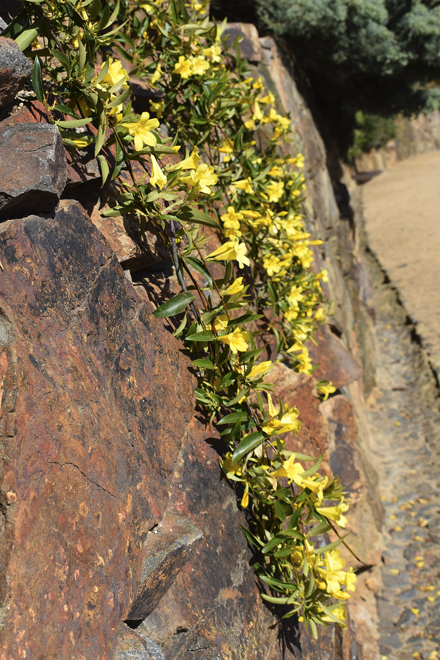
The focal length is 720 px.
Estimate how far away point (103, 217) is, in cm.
79.9
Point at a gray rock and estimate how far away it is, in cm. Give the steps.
Location: (164, 562)
Edges: (135, 620), (185, 516)
Span in pixels = √((185 − 135)² + (620 − 516)²) = 115 px
Real span ≈ 11.4 cm
Depth = focal length × real span / span in pixels = 720 × 11.4 / 115 = 71.4 cm
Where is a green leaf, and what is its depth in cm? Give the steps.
Location: (37, 80)
Edges: (35, 58), (41, 102)
Span in pixels = √((41 − 35)² + (102 − 58)²) = 44 px
Real span ≈ 4.5 cm
Depth = focal length × real span / span in pixels = 720 × 4.5 / 44 = 73.6 cm
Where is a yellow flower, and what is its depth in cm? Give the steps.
Location: (231, 252)
Edges: (209, 254), (245, 254)
Span in pixels = 245 − 209 = 36 px
Real span ≈ 4.1 cm
Depth = focal length × real span / span in pixels = 720 × 4.1 / 36 = 82.0 cm
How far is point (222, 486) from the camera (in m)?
0.834
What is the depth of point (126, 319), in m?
0.771
